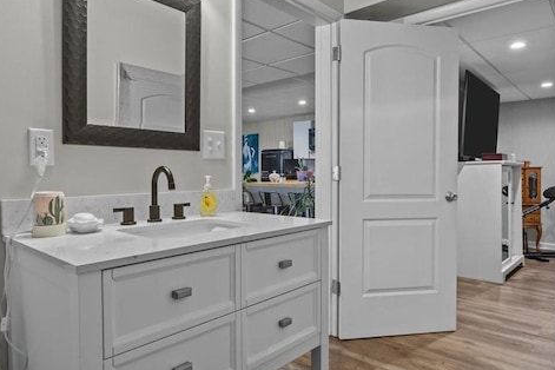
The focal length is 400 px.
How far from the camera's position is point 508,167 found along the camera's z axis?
4506 mm

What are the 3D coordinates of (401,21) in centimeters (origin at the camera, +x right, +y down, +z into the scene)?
(84, -111, 273)

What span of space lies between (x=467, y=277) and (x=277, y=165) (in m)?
3.89

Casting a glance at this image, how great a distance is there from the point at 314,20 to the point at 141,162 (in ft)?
5.15

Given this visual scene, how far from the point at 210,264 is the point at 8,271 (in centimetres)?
62

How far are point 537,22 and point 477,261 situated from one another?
2250 millimetres

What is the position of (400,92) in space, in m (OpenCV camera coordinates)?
(0.78, -0.59, 2.55)

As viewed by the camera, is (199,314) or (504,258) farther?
(504,258)

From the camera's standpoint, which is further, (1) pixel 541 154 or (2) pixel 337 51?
(1) pixel 541 154

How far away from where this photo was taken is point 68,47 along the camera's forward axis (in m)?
1.35

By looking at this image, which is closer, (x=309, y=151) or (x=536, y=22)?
(x=536, y=22)

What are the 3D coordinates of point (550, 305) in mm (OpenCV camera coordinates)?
(2206, 974, 3266)

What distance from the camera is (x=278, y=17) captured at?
3.18 m

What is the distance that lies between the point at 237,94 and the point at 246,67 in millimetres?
3012

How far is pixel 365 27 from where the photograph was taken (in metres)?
2.51

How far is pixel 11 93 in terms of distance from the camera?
48.8 inches

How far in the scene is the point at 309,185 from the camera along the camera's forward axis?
360 cm

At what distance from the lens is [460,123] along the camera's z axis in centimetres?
408

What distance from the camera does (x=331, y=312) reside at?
2.61 m

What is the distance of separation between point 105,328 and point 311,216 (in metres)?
2.73

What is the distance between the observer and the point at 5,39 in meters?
1.22

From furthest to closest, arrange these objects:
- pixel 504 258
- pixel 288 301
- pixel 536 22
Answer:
pixel 504 258, pixel 536 22, pixel 288 301

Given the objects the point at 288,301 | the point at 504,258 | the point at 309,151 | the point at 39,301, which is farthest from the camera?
the point at 309,151
